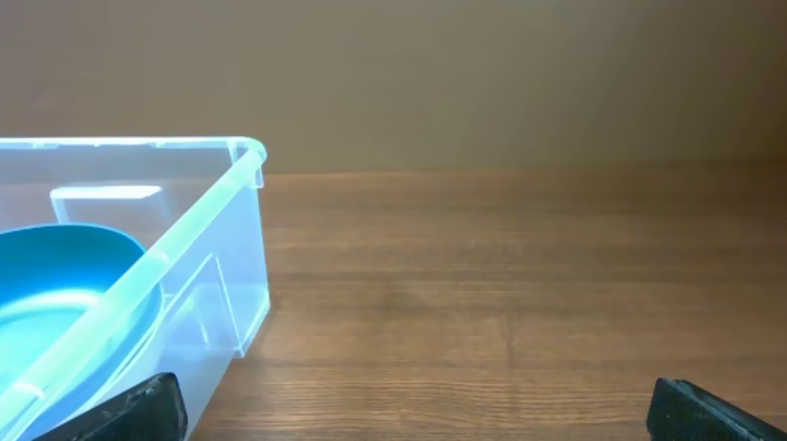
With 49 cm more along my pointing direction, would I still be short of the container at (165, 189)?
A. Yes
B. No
B.
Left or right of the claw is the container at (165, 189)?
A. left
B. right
A.
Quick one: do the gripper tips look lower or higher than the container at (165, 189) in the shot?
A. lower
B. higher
A.
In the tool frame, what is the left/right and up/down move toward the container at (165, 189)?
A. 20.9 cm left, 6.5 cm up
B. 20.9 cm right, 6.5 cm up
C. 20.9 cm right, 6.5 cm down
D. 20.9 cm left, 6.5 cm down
D.
